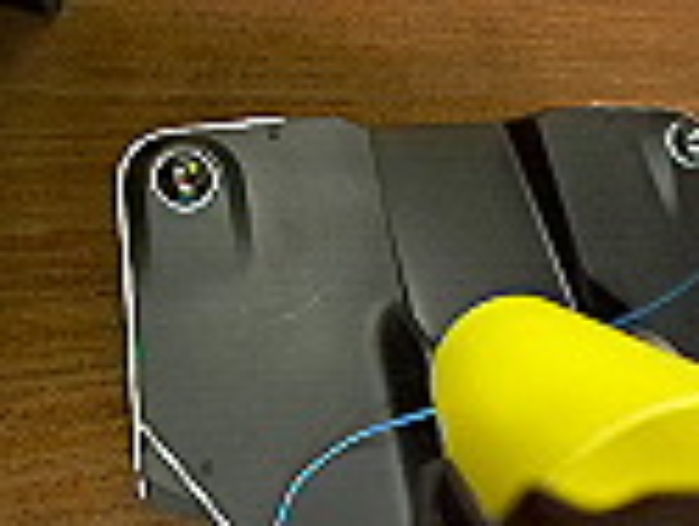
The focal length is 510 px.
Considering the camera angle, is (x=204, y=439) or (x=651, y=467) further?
(x=204, y=439)

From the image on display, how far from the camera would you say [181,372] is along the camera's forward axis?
1.305 feet

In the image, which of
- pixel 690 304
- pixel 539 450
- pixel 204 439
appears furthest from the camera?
pixel 690 304

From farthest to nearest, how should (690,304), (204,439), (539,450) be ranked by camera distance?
1. (690,304)
2. (204,439)
3. (539,450)

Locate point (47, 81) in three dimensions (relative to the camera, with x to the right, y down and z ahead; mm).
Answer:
(-288, -174, 497)

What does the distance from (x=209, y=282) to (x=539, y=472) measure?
0.337 m

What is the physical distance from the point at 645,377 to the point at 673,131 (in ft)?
1.785

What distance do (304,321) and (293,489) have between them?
12.8 cm

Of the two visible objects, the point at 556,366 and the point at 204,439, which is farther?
the point at 204,439

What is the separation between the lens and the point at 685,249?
0.532 m

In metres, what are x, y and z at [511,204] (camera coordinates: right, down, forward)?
(0.174, -0.063, 0.536)

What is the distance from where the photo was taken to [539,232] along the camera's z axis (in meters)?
0.527

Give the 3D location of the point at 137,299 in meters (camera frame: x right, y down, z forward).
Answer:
(-0.168, 0.029, 0.409)

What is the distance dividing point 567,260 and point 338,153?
0.256 metres

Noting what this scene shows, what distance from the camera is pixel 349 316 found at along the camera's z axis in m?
0.429

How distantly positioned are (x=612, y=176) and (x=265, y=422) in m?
0.434

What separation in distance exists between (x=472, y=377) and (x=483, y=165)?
0.422m

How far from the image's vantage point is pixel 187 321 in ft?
1.339

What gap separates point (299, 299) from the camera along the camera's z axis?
42.7 centimetres

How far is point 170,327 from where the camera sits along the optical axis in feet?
1.330

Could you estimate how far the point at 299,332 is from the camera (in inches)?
16.49

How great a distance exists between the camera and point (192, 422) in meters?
0.388

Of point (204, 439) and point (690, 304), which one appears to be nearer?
point (204, 439)
